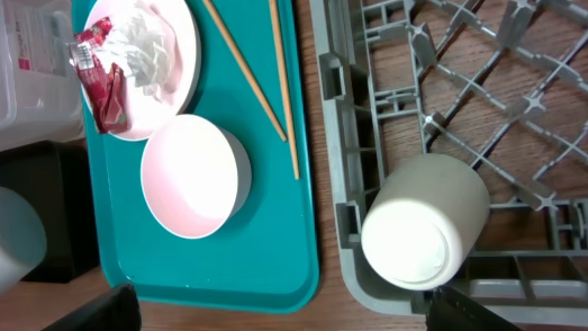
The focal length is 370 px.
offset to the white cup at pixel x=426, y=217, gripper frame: Right 3.0 inches, down 1.3 inches, forward 3.8 inches
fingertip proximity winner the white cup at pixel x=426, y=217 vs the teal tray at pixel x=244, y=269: The white cup
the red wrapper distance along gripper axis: 14.1 inches
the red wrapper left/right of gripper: Left
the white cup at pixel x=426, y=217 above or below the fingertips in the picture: Above
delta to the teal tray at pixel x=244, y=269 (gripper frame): Left 1.6 inches, down 7.2 inches, forward 9.3 inches
